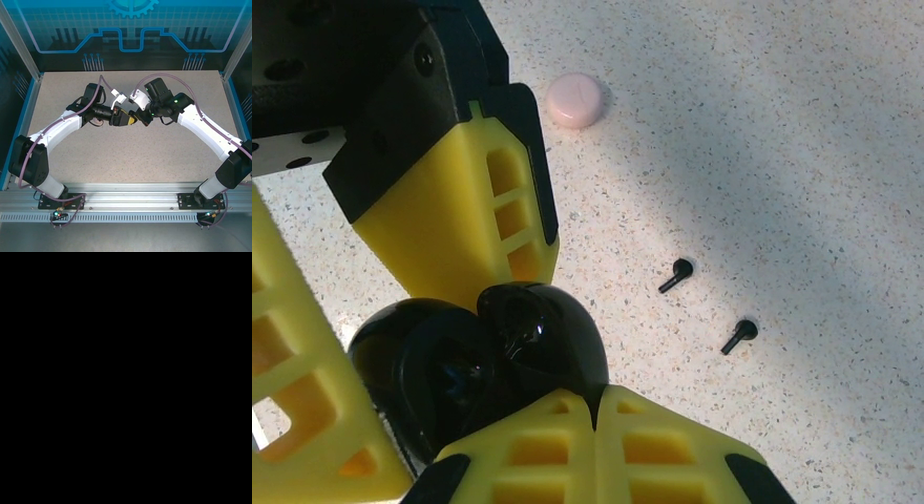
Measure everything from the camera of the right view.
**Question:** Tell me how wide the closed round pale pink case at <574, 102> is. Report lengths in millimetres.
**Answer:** 49 millimetres.

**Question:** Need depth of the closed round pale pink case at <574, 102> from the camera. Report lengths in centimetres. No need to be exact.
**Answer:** 34 centimetres.

